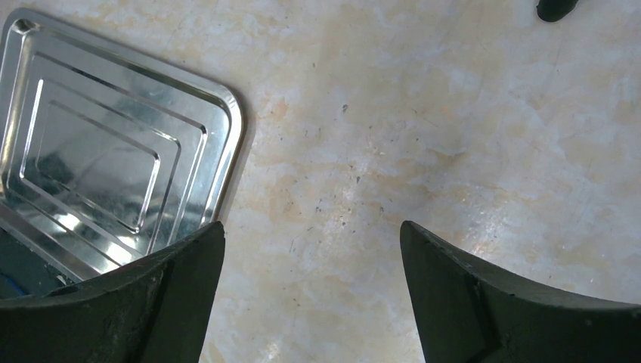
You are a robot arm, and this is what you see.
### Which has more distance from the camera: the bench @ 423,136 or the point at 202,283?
the bench @ 423,136

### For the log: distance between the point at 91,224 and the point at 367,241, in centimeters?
around 30.8 cm

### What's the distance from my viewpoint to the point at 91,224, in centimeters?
around 35.8 cm

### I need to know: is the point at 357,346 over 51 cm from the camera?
no

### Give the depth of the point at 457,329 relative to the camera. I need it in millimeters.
around 89 mm

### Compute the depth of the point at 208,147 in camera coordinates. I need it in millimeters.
around 299 mm

